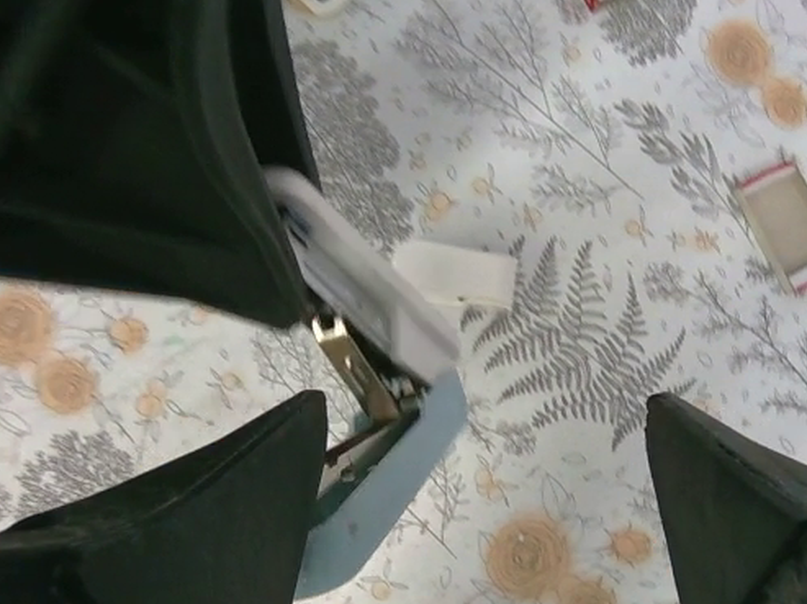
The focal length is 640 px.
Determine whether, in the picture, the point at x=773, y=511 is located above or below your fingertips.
Below
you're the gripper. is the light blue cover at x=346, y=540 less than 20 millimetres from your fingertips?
No
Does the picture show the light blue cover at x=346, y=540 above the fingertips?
No
